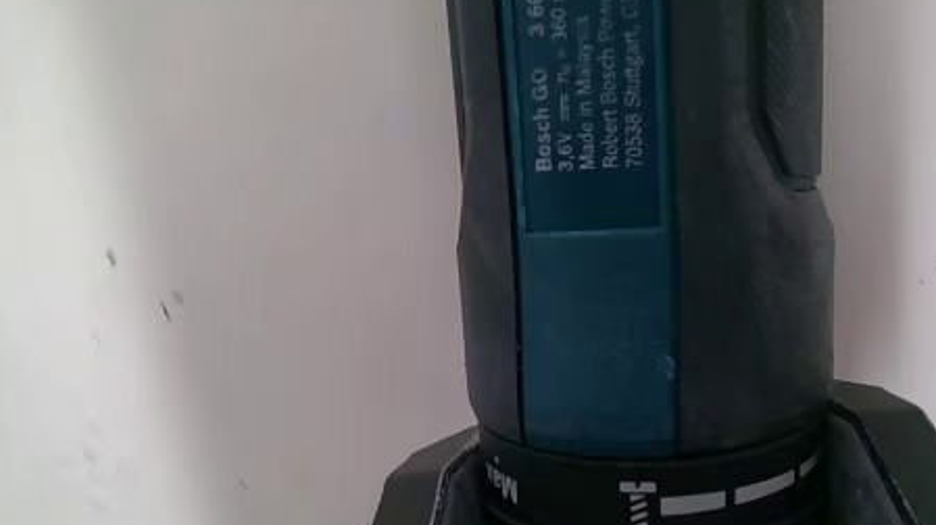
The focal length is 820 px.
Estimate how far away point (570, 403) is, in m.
0.075
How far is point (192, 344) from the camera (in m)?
0.118
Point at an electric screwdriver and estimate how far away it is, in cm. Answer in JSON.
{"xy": [647, 238], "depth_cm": 6.9}
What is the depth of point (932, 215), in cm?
9.9
